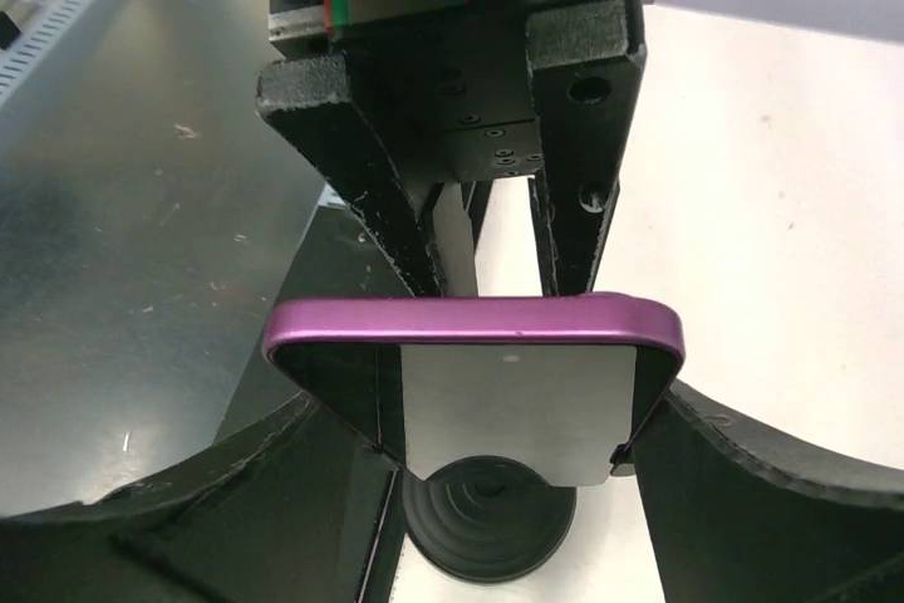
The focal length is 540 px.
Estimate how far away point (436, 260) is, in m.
0.16
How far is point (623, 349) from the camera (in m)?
0.09
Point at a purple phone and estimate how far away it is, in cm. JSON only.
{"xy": [526, 380], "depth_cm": 10.2}
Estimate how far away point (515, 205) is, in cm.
48.2
